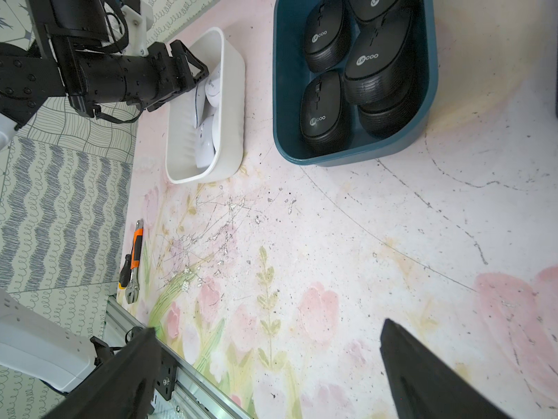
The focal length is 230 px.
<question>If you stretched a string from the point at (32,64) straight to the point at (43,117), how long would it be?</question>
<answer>About 49.2 cm.</answer>
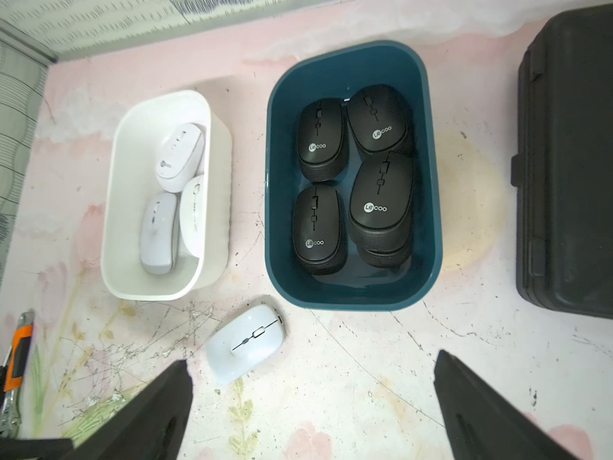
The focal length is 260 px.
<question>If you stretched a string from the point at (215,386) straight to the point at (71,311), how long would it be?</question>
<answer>About 30.3 cm.</answer>
